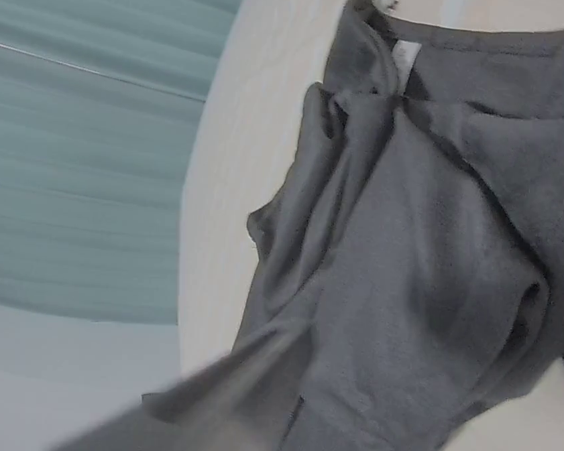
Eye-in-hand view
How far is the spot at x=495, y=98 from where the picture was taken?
4.0 inches
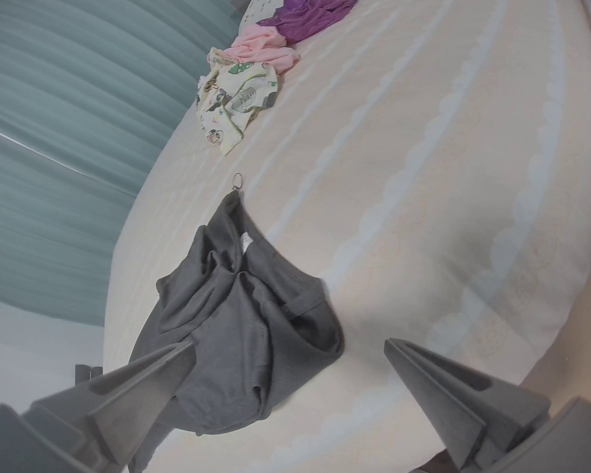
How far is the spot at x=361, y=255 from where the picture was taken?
5.2 inches
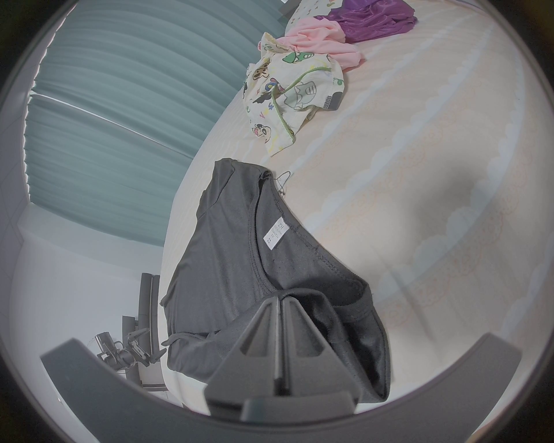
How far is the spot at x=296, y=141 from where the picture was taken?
7.4 inches
